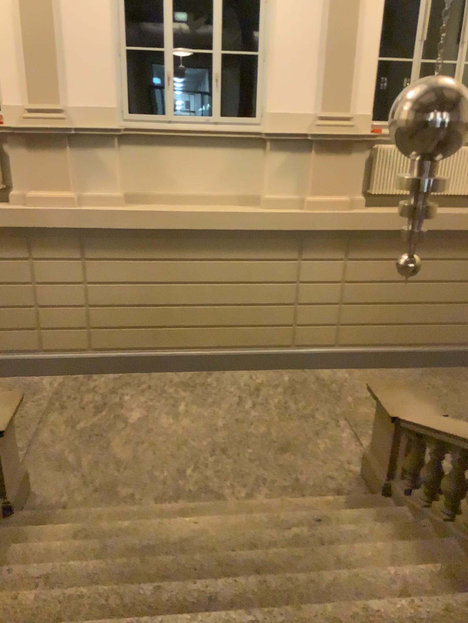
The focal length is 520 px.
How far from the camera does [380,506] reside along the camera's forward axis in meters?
4.12

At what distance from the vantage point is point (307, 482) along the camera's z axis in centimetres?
476

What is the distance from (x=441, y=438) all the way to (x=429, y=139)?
7.02 feet

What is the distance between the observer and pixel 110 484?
4695mm

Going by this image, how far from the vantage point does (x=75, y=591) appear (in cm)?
283

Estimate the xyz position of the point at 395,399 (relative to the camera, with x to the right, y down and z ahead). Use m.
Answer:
(1.37, 0.80, 4.36)

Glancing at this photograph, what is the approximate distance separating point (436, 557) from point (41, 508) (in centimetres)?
295

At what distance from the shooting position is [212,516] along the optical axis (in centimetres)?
394

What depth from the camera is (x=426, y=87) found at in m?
3.56

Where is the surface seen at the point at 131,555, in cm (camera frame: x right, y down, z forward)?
(-64, 159, 327)

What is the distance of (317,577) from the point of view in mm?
2904

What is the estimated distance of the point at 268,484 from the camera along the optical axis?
185 inches

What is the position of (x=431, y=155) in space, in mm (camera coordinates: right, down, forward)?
(1462, -1099, 3797)

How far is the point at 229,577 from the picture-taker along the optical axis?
2.96m
